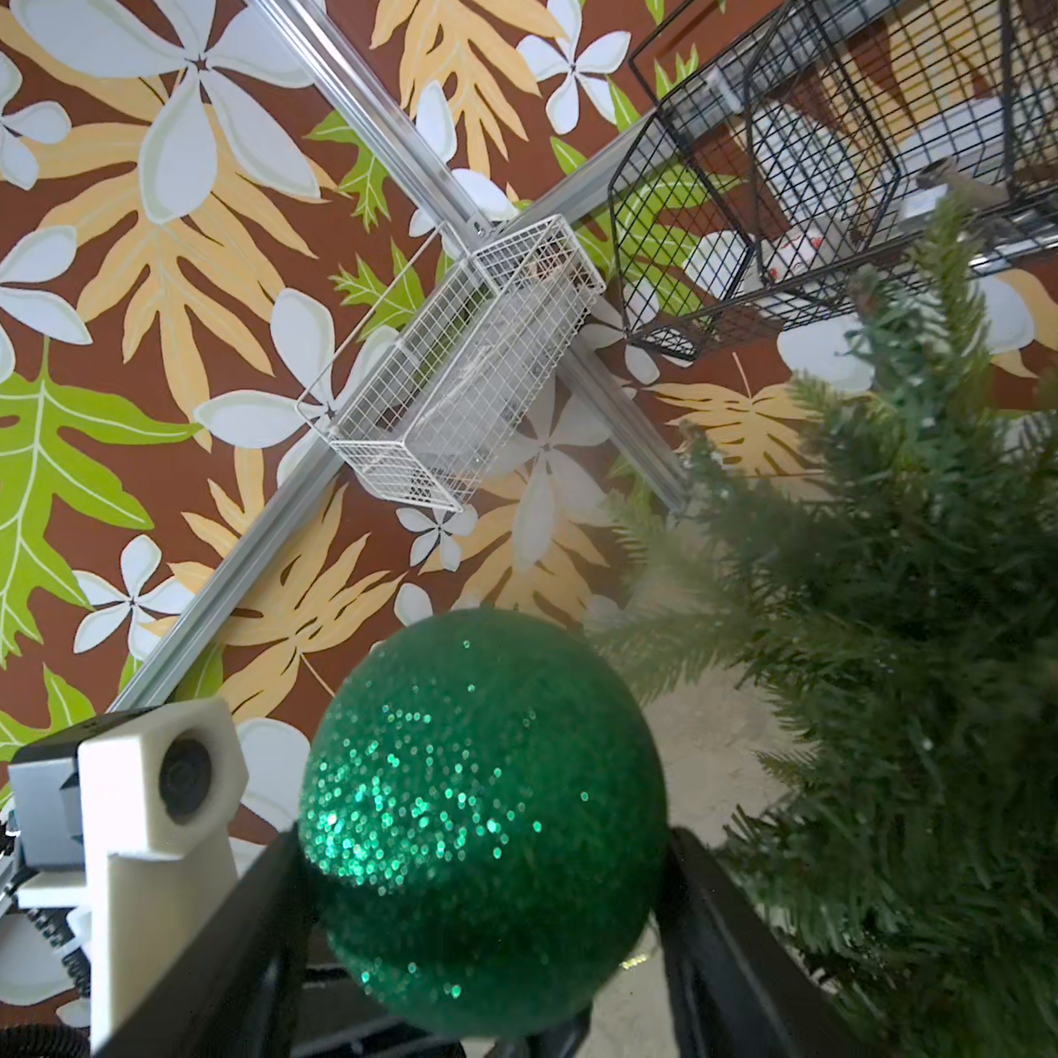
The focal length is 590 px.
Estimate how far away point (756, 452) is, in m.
0.711
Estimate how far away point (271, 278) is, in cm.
58.2
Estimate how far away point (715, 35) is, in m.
0.398
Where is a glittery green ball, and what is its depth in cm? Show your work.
Location: (483, 815)
Edges: (312, 870), (663, 777)
Size in pixels = sqrt((663 - 312)^2 + (870 - 777)^2) = 363 px
Real size ≈ 5.2 cm
Depth = focal length * real size / size in pixels = 590 * 5.2 / 363 = 8.5 cm
